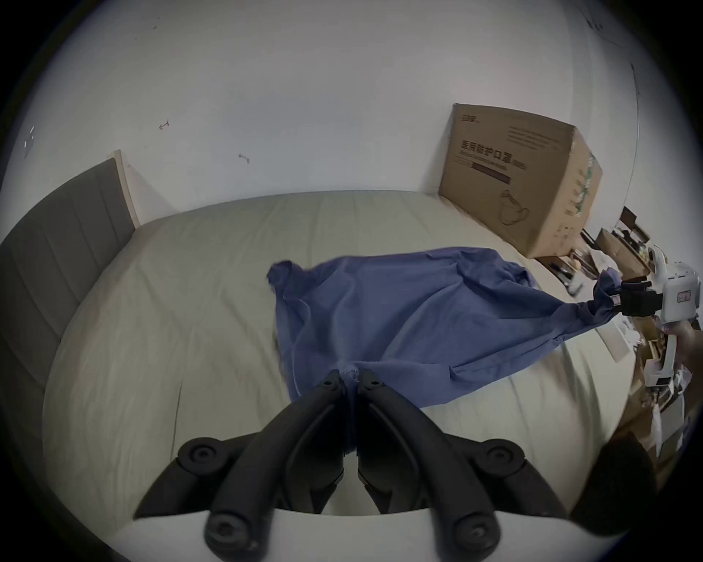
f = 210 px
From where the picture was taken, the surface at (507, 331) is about 27.9 cm away.
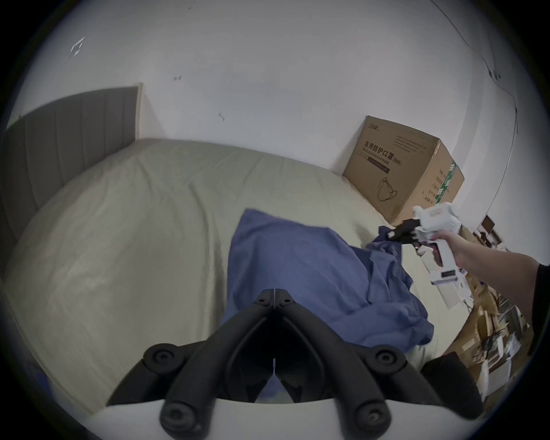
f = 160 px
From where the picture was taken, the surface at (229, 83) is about 69.6 cm away.
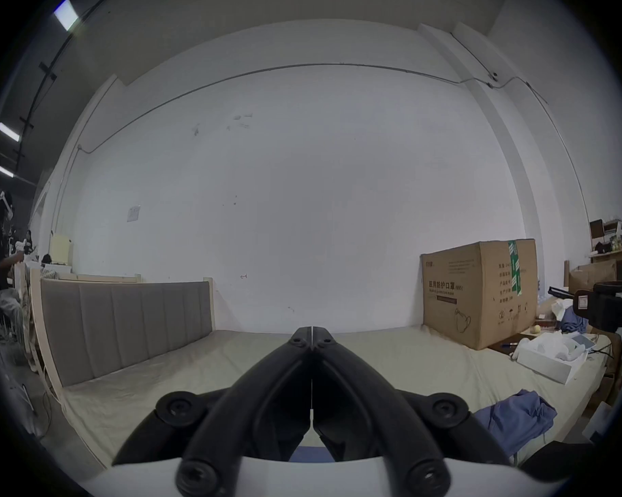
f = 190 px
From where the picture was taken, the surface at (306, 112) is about 146.1 cm away.
